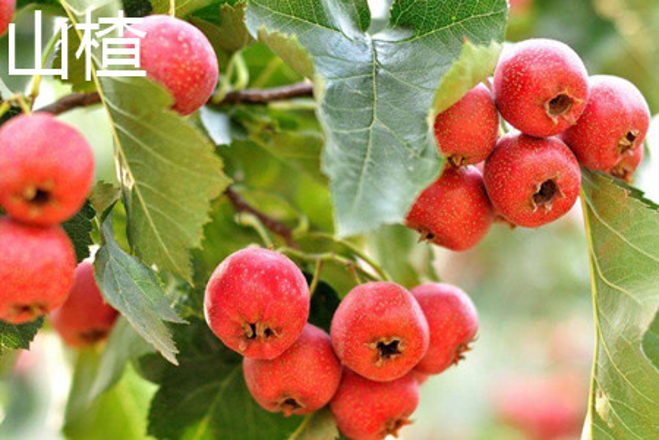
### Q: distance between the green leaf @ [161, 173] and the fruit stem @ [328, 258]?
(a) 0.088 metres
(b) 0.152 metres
(a) 0.088 metres

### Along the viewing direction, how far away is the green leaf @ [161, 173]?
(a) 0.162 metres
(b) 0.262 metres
(b) 0.262 metres

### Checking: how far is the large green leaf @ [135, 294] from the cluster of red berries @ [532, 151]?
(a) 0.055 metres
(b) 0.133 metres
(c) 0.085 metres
(c) 0.085 metres

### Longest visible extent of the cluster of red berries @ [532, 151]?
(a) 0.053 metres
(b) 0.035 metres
(a) 0.053 metres

